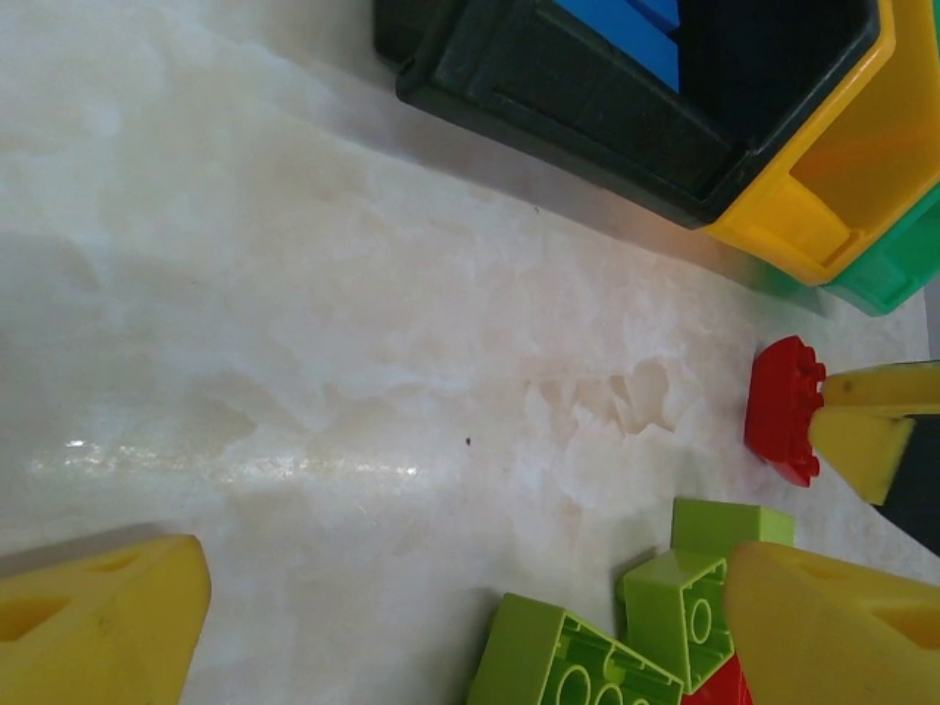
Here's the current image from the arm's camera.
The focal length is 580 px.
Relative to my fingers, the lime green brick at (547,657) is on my right.
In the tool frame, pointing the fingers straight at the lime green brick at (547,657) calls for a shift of 18 mm right and 43 mm down.
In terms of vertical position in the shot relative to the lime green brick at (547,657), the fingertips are further up.
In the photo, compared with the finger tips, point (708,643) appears lower.
